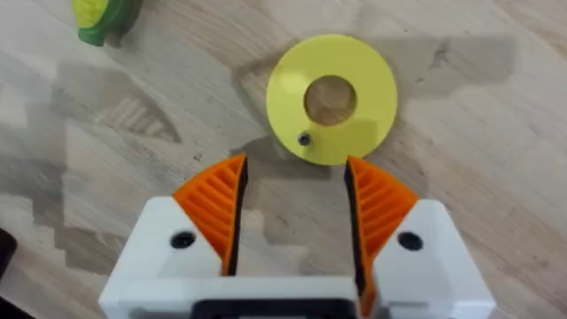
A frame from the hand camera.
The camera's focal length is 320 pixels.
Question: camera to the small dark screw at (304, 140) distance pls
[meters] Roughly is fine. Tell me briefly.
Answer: The camera sees the small dark screw at (304, 140) at a depth of 0.23 m.

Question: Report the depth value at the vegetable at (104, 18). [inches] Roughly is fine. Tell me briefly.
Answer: Seen from the camera, the vegetable at (104, 18) lies at a depth of 8 in.

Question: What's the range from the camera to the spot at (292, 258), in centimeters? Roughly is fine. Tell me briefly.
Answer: The estimated depth of the spot at (292, 258) from the camera is 26 cm.

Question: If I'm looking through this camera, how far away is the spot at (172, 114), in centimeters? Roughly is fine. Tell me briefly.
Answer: From where the picture was taken, the spot at (172, 114) is about 25 cm away.

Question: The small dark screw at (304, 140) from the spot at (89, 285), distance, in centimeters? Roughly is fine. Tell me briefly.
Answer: Going straight from the small dark screw at (304, 140) to the spot at (89, 285) covers 24 cm.

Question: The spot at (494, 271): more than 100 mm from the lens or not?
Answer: Yes.

